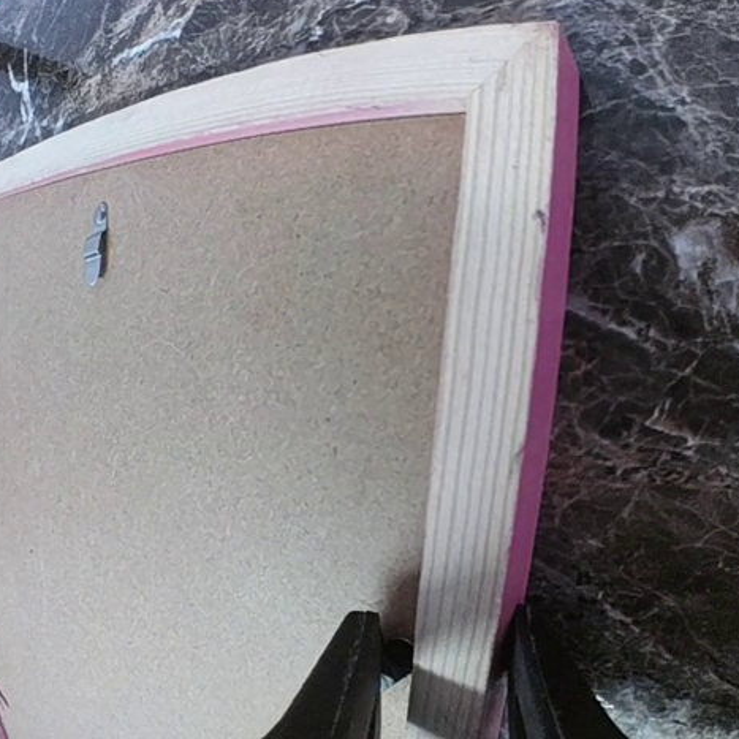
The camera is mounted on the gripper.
Question: Which way and how far, horizontally and vertically, to line the fingers up with the small metal clip? (in inches) Roughly is fine.
Answer: You'd go 4 inches left and 2 inches up.

Question: Would the small metal clip remain out ahead of the end effector after it moves 5 inches forward? (yes/no)
Answer: No.

